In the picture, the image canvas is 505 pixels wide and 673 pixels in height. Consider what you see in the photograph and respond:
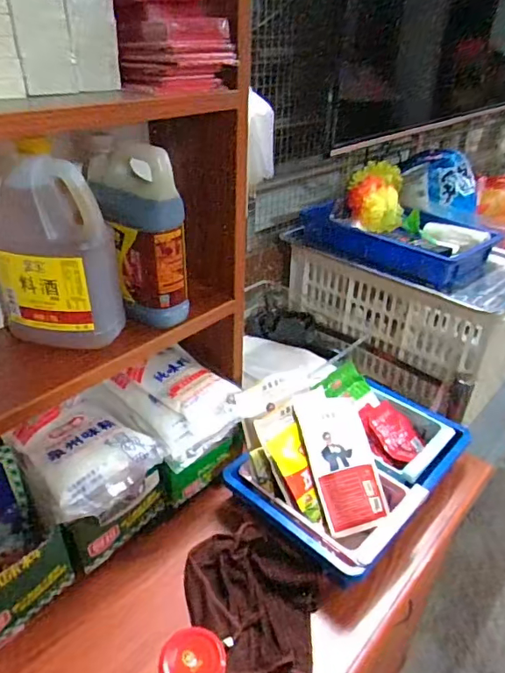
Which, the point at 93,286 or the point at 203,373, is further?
the point at 203,373

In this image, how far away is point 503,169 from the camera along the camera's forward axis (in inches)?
82.16

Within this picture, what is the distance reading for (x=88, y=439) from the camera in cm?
65.5

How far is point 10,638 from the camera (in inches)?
22.91

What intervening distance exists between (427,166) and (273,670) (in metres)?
1.126

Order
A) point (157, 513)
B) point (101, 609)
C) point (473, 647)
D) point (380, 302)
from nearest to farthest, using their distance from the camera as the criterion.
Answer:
point (101, 609) → point (157, 513) → point (380, 302) → point (473, 647)

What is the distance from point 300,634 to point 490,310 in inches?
24.53

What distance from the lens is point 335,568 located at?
63.6cm

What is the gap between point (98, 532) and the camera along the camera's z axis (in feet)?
2.071

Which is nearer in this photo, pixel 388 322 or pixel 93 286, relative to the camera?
pixel 93 286

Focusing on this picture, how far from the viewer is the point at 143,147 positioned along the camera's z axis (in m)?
0.572

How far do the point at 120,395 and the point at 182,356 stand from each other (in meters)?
0.119

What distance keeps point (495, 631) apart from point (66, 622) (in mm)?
1499

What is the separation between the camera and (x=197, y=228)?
722 mm

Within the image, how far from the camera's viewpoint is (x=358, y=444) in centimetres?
77.2

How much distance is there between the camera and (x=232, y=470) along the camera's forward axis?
0.751 meters

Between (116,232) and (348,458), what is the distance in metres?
0.465

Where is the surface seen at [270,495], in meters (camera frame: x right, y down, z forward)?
(0.027, 0.236, 0.732)

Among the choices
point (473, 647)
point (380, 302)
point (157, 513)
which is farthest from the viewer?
point (473, 647)

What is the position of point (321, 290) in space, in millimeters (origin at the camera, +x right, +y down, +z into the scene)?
(158, -105, 1131)

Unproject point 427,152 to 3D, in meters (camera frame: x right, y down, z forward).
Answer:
(0.442, -0.464, 1.247)

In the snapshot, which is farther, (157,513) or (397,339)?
(397,339)

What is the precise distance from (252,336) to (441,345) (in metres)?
0.399
